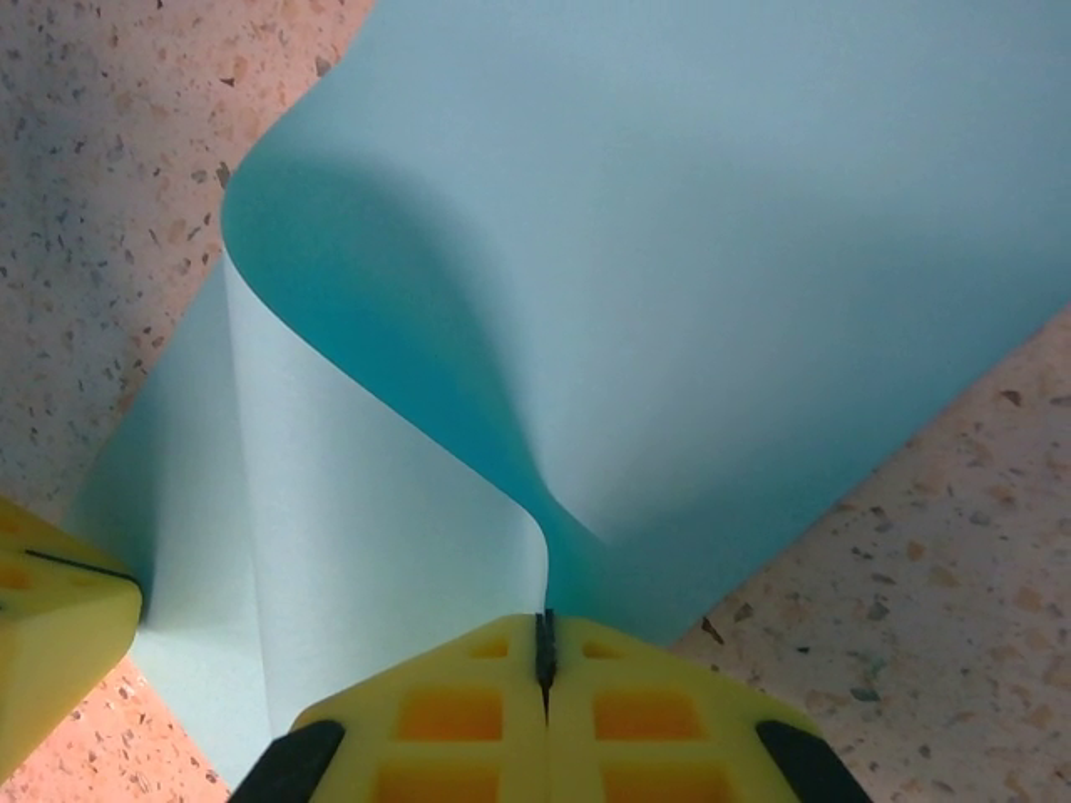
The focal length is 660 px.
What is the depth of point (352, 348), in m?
0.109
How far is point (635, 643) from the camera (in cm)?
8.0
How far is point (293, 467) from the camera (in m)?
0.112
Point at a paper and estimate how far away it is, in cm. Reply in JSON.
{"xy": [599, 283], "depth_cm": 9.3}
